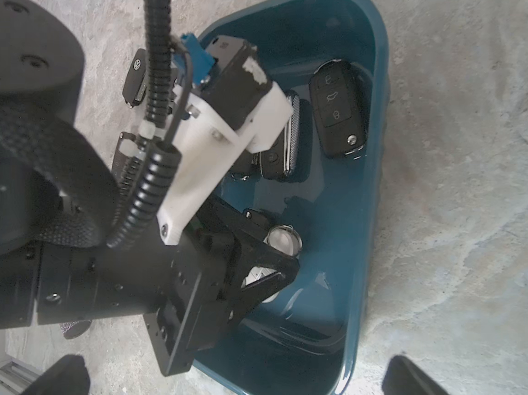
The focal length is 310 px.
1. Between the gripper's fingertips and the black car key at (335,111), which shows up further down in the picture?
The gripper's fingertips
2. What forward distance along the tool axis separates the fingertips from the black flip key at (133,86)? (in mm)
354 millimeters
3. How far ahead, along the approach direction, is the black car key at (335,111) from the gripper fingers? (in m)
0.161 meters
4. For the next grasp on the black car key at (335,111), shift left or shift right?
Right
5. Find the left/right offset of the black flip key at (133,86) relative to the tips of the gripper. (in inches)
Left by 5.2 inches
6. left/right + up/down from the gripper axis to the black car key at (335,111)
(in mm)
Right by 73 millimeters, up by 36 millimeters
